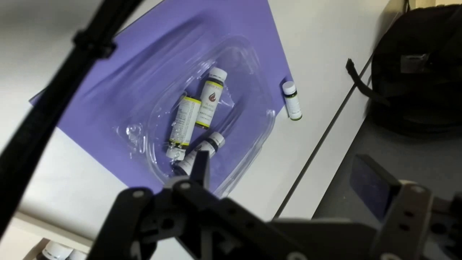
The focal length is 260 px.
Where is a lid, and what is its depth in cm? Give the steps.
Position in the image: (217, 73)
Edge pixels: (209, 71), (226, 77)
Apparent size = √((226 - 209)² + (77 - 71)²) = 18 px
Real size ≈ 2.3 cm
Depth = focal length · real size / apparent size = 260 · 2.3 / 18 = 33.2 cm
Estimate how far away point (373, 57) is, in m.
0.786
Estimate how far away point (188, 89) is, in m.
0.340
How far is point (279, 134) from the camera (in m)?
0.514
